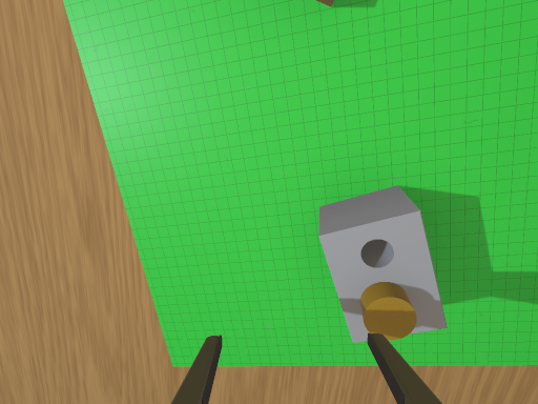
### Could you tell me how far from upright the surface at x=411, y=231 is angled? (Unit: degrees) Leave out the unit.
90

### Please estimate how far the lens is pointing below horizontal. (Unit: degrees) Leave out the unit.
70

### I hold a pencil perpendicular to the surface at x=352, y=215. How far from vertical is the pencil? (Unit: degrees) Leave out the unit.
90

